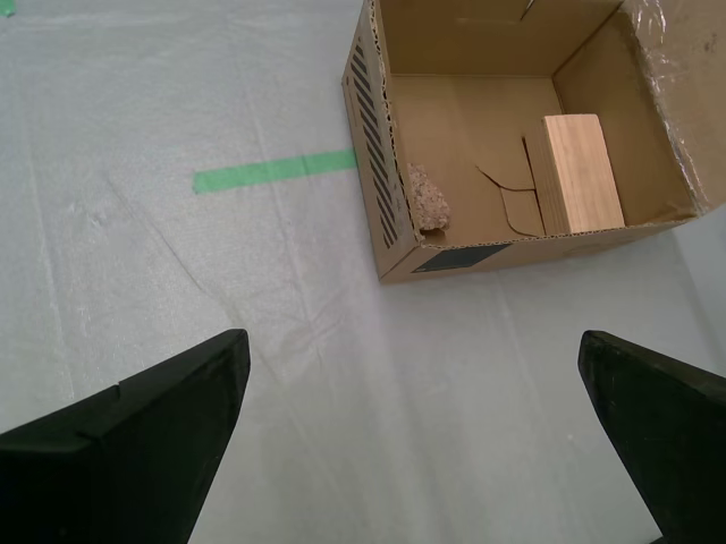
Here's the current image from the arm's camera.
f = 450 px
What's the distance to the point at (x=652, y=410) from the camera position?

8.2 cm

Estimate the distance that separates the point at (x=655, y=450) and the point at (x=159, y=438).

8.7 cm

What's the camera's distance to the point at (x=674, y=464)?

7.7 cm

Straight-line distance, the point at (x=706, y=500) to the point at (x=674, y=464)?

0.7 cm

